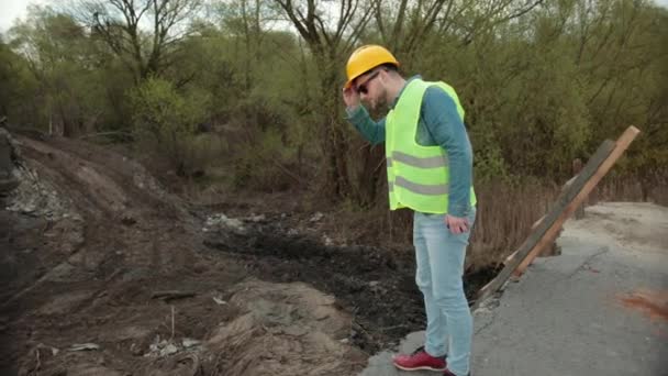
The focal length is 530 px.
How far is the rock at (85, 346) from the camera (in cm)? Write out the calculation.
Endpoints: (67, 348), (100, 347)
Actual size ≈ 34.8 cm
Apparent size = √((100 − 67)² + (348 − 347)²) = 33 px
Depth = focal length × actual size / apparent size = 530 × 34.8 / 33 = 558.9 cm
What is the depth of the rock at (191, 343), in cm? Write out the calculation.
Endpoints: (181, 342), (200, 343)
Actual size ≈ 20.9 cm
Apparent size = √((200 − 181)² + (343 − 342)²) = 19 px
Depth = focal length × actual size / apparent size = 530 × 20.9 / 19 = 583.0 cm
